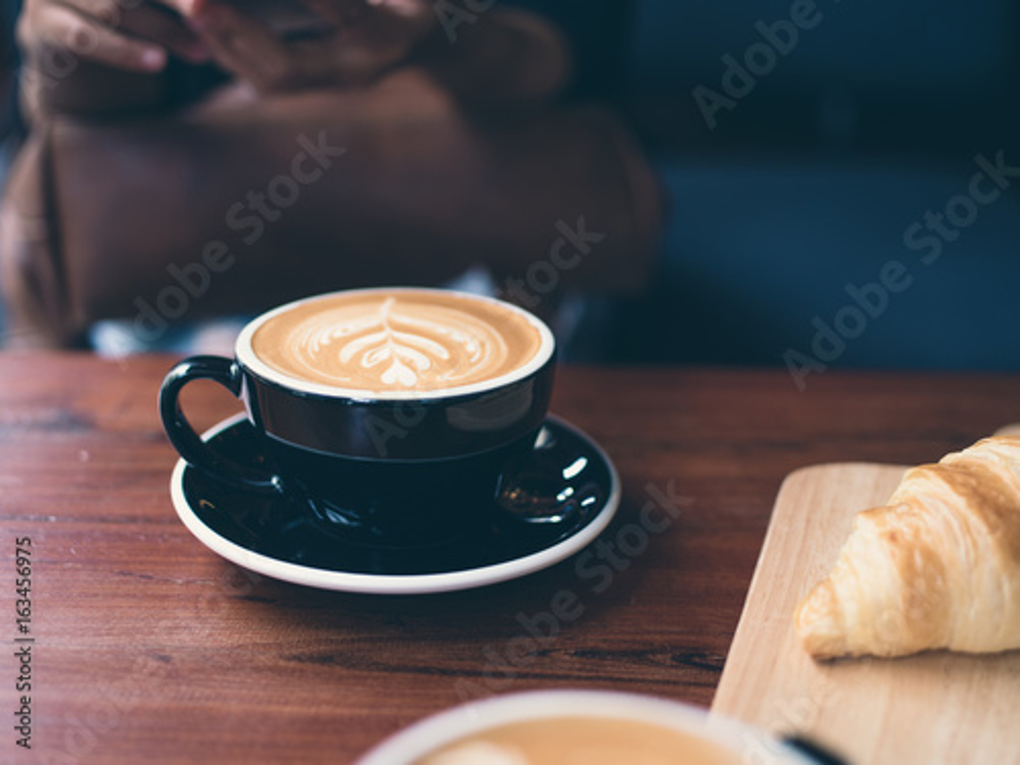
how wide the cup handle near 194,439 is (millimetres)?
29 mm

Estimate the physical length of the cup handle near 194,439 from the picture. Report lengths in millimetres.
48 mm

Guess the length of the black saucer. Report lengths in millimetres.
145 mm

